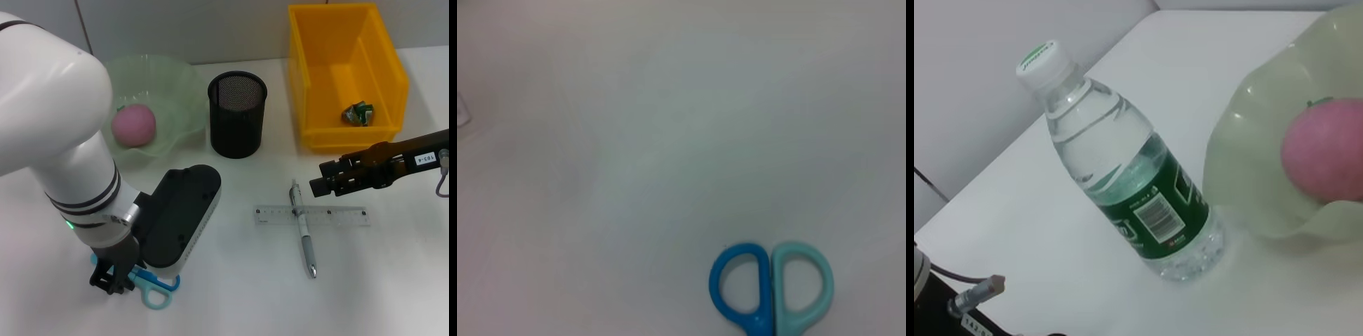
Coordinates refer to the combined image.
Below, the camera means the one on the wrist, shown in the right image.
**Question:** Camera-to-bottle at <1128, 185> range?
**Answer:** 0.44 metres.

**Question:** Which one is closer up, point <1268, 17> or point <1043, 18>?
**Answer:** Point <1268, 17>.

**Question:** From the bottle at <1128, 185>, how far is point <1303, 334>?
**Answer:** 0.13 metres.

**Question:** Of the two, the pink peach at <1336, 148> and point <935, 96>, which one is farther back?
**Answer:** Point <935, 96>.

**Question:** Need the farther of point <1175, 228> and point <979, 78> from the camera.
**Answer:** Point <979, 78>.

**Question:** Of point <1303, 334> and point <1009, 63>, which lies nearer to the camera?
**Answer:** Point <1303, 334>.

